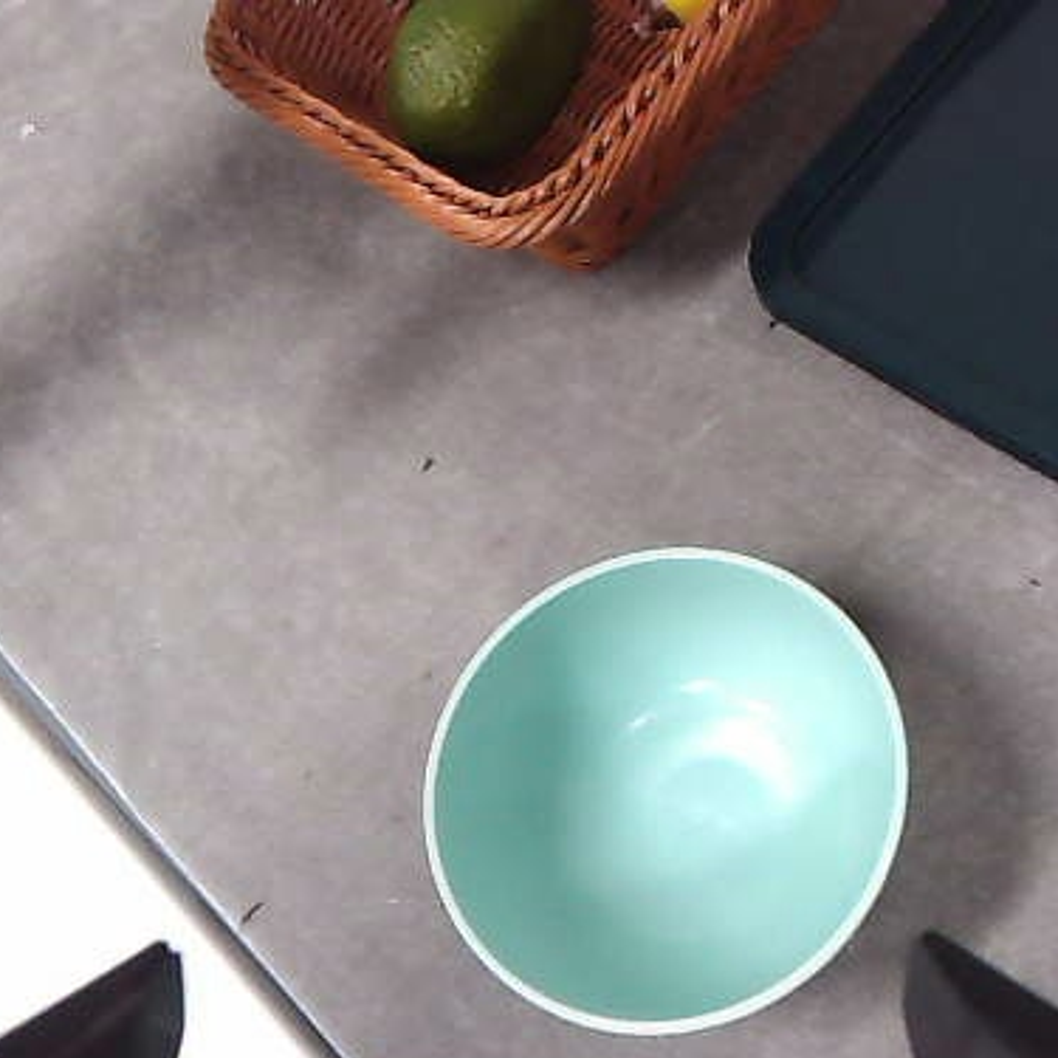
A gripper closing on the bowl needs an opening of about 4.6 inches.
